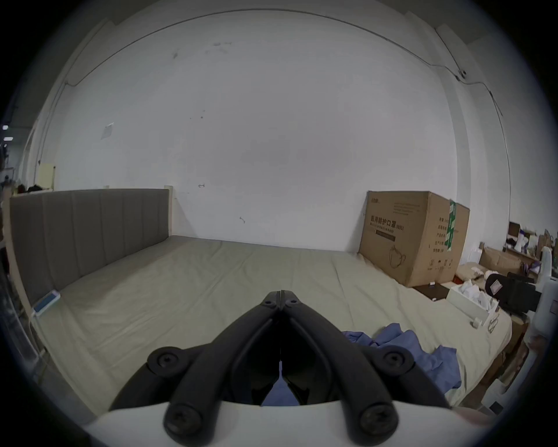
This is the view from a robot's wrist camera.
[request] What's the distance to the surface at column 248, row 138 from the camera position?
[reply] about 1071 millimetres
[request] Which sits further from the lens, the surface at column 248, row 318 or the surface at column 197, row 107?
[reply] the surface at column 197, row 107
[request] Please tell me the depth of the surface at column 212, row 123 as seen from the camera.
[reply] about 1037 millimetres
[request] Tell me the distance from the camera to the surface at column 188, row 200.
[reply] about 1122 millimetres
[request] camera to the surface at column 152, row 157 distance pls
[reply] about 1044 millimetres
